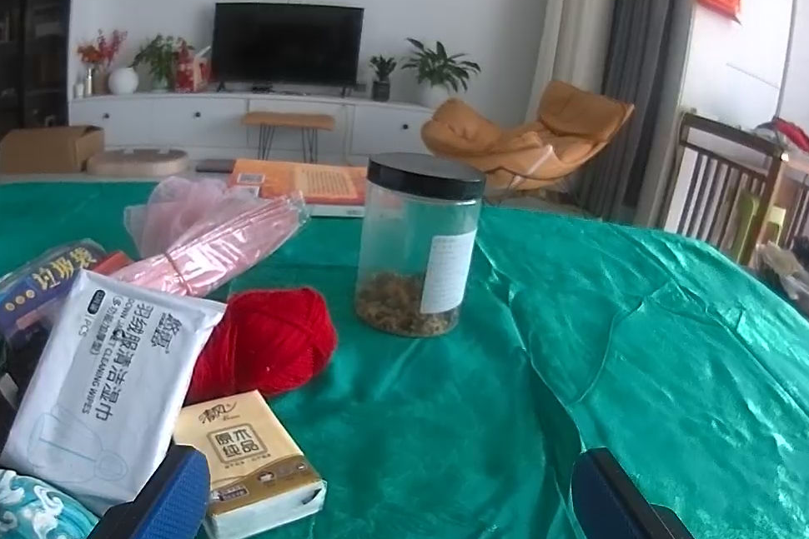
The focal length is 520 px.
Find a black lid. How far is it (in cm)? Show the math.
Pixel: (409, 172)
Edges: (368, 167), (485, 184)
Size in pixels = √((485 − 368)² + (184 − 167)²) = 118 px
Actual size ≈ 8.0 cm
Depth = focal length × actual size ÷ size in pixels = 520 × 8.0 ÷ 118 = 35.3 cm
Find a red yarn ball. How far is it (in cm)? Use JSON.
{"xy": [269, 341], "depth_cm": 26.8}
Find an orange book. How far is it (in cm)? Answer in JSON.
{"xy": [334, 191], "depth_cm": 59.4}
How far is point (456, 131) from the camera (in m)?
2.195
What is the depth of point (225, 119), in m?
2.665
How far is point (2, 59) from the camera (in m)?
2.361
